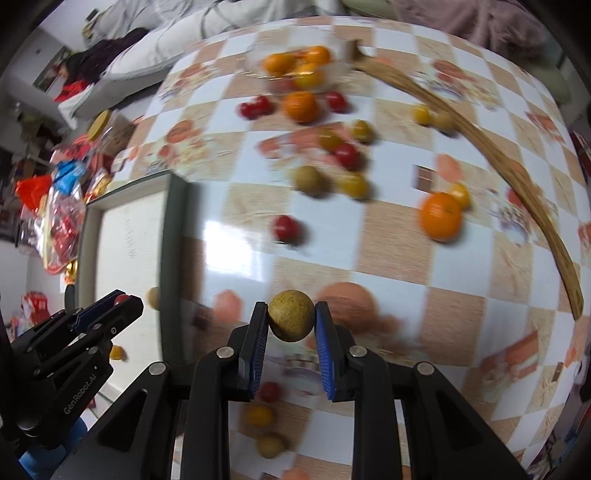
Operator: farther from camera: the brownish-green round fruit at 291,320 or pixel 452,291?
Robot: pixel 452,291
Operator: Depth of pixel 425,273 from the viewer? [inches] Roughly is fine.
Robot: 6 in
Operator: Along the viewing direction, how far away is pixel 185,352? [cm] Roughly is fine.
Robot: 20 cm
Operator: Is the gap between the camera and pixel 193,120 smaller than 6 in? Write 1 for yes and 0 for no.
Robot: 0
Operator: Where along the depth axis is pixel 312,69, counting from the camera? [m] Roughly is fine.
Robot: 0.18 m
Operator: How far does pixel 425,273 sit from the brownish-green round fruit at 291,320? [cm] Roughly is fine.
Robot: 13 cm
